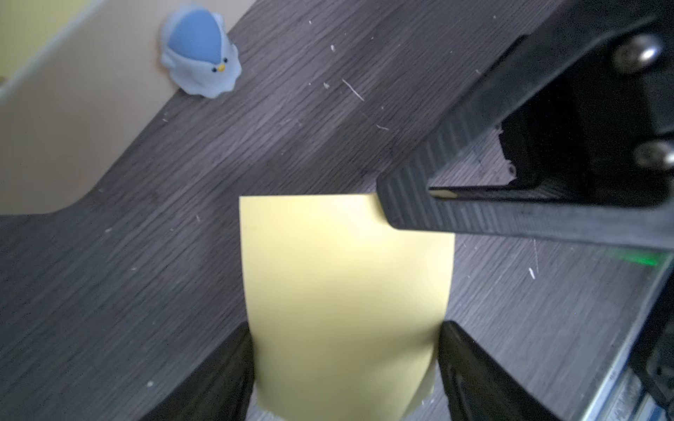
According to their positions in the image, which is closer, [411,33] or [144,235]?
[144,235]

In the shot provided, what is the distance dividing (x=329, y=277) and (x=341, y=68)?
113mm

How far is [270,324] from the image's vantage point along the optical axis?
0.258 feet

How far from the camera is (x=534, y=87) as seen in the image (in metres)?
0.06

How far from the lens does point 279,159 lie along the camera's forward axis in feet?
0.41

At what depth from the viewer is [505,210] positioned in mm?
62

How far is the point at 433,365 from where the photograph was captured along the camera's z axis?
8.6 cm

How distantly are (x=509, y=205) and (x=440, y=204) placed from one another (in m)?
0.02

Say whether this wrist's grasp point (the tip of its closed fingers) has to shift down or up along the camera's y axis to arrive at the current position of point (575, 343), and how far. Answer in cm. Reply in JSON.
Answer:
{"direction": "down", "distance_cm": 4.9}

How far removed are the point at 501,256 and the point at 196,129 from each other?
20.0cm

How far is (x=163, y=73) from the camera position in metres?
0.10

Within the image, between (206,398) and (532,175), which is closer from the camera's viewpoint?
(206,398)

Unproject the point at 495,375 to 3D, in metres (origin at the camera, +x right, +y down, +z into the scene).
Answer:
(0.043, 0.045, 0.066)

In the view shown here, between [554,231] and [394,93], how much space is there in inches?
4.43

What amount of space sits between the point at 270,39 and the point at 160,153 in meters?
0.08

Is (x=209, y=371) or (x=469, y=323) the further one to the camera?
(x=469, y=323)

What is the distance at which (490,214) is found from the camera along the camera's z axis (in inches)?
2.50

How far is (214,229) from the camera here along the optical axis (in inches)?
4.59

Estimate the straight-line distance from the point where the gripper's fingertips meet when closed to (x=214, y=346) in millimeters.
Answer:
67

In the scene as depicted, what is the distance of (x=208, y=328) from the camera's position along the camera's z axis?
114 mm

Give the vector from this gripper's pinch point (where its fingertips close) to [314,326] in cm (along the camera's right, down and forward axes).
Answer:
(-0.9, -1.2, -1.7)

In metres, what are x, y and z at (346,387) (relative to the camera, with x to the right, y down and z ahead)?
(0.002, 0.058, 0.078)

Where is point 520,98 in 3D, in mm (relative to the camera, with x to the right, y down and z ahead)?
(46, -25, 60)

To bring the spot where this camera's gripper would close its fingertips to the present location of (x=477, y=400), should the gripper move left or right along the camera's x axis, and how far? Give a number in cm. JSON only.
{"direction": "right", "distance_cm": 4.0}

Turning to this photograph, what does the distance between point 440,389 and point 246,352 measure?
0.422 feet

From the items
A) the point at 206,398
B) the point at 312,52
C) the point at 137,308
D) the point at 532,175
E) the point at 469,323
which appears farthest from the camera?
the point at 469,323

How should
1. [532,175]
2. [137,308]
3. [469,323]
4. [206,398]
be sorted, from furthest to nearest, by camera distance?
[469,323], [137,308], [532,175], [206,398]
